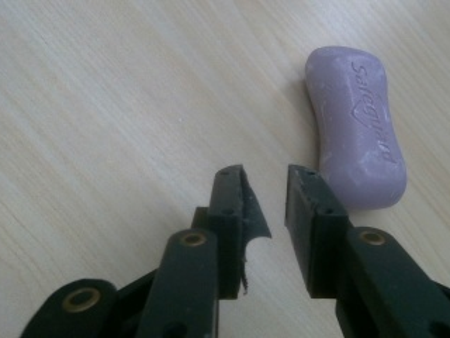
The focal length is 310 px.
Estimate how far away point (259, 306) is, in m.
0.15
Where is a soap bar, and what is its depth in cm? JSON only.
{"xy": [363, 165], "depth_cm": 14.7}
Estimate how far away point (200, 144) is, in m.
0.16
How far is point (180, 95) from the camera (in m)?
0.16
